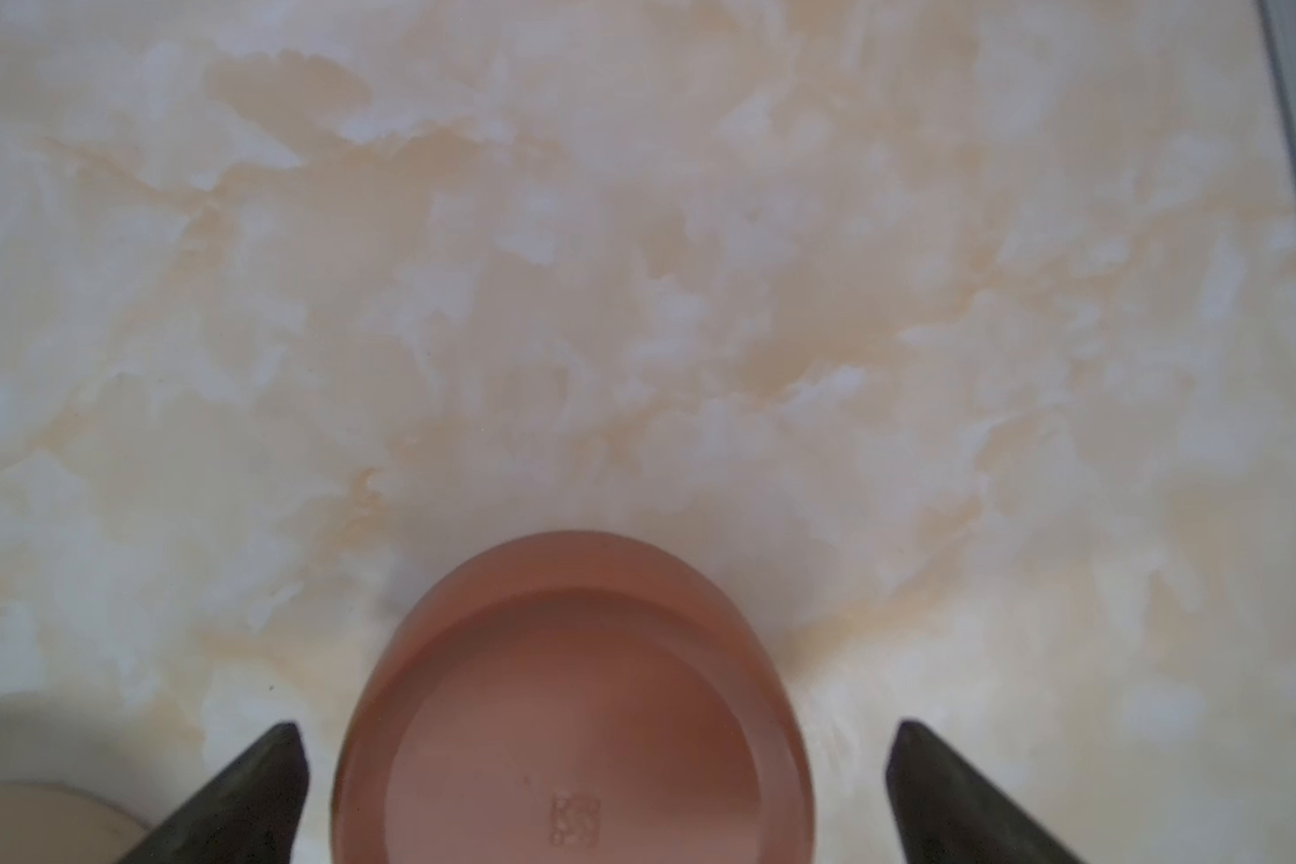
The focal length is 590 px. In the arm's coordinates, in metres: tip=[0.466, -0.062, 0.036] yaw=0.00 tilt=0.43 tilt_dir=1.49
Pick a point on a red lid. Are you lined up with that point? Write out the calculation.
Red lid: at (576, 804)
Going straight down, the gripper lands at: (598, 759)
Offset right in the picture ≈ -0.004 m
Offset up in the picture ≈ -0.007 m
Picture right, in the arm's axes = (cos(yaw), sin(yaw)) = (cos(0.00), sin(0.00)) = (1.000, 0.000)
Picture up, in the arm's axes = (-sin(yaw), cos(yaw)) = (0.000, 1.000)
Move = offset right · picture right + offset up · picture up = -0.004 · (1.000, 0.000) + (-0.007) · (0.000, 1.000) = (-0.004, -0.007) m
Goal = tip + move = (0.466, -0.062) + (-0.004, -0.007) = (0.462, -0.069) m
Length of the move = √((-0.004)² + (-0.007)²) = 0.008 m
Lined up (within 0.02 m)? 0.008 < 0.02, so yes
